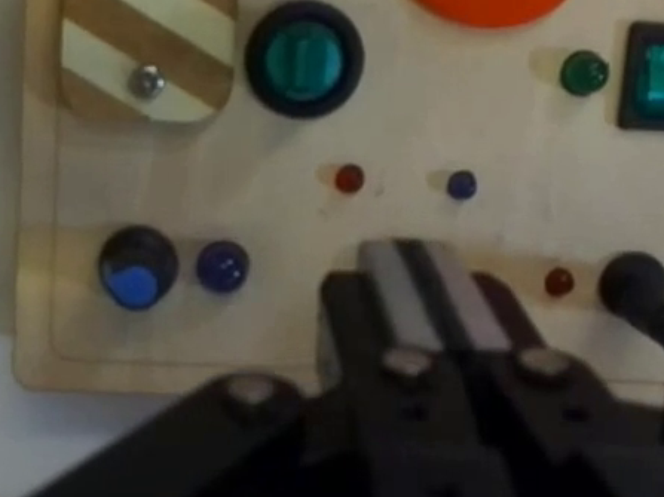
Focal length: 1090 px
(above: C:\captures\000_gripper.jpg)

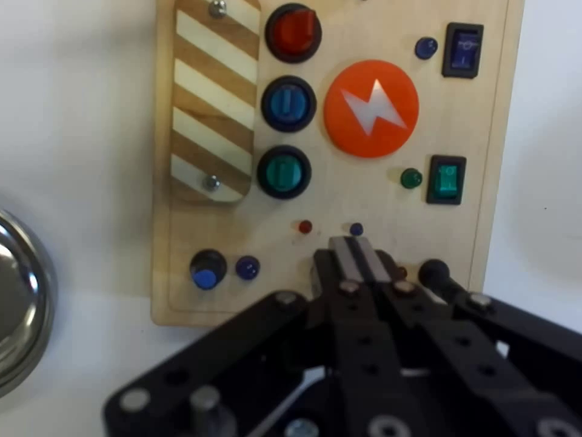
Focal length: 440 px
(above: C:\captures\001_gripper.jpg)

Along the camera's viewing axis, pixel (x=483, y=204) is 20.1 cm out.
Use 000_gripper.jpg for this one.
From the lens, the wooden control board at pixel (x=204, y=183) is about 21.3 cm away.
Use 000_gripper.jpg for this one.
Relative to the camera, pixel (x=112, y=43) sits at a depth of 19.9 cm.
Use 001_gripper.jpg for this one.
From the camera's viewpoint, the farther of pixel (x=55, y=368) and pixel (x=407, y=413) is pixel (x=55, y=368).
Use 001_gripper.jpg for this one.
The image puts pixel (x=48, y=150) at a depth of 20.1 cm.
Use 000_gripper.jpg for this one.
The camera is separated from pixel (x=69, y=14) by 19.6 cm.
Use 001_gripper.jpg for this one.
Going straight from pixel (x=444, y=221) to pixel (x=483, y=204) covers 1.9 cm.
